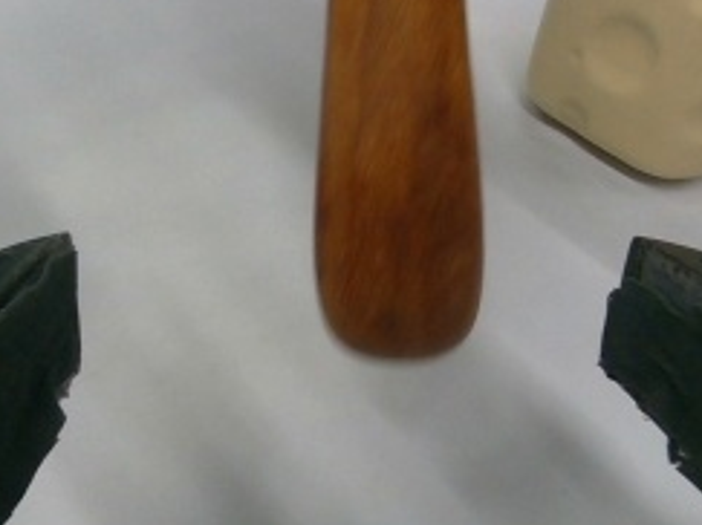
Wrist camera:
Measured from the camera, is the point at x=82, y=390 farther than the point at x=628, y=212?
Nope
What's the distance between the point at x=564, y=36 and the point at x=171, y=4 (inches)? No need to be exact. Tell me briefly.
Looks like 8 in.
If I drew a straight line from the point at x=82, y=390 to the point at x=192, y=73, how long would it be (inches)? No need to be exact. Tell me briefly.
~6 in
